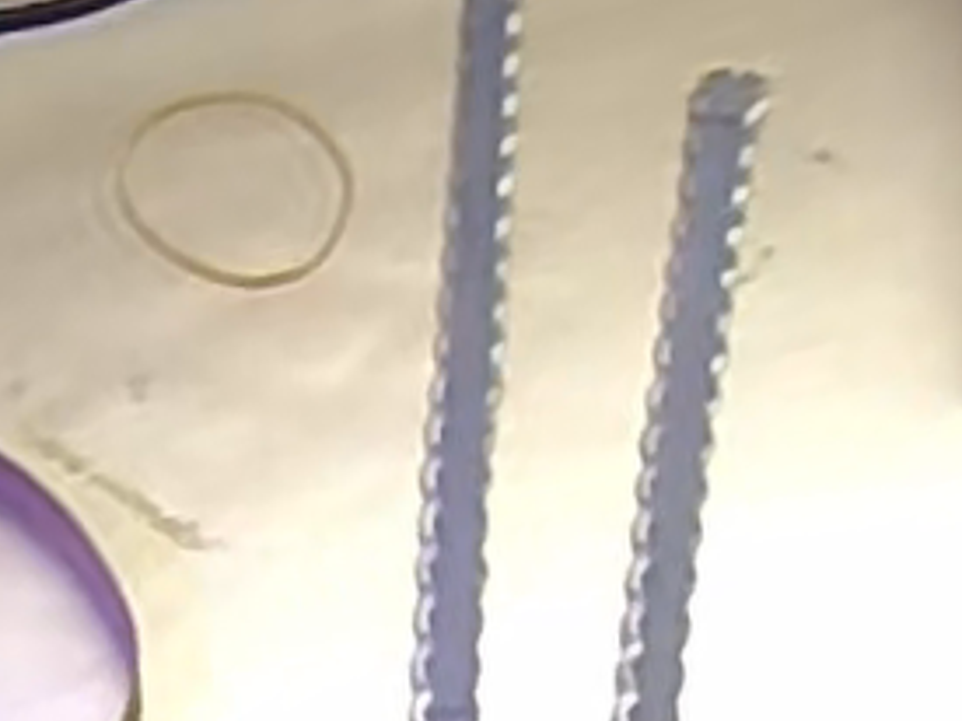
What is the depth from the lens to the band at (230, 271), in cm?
41.3
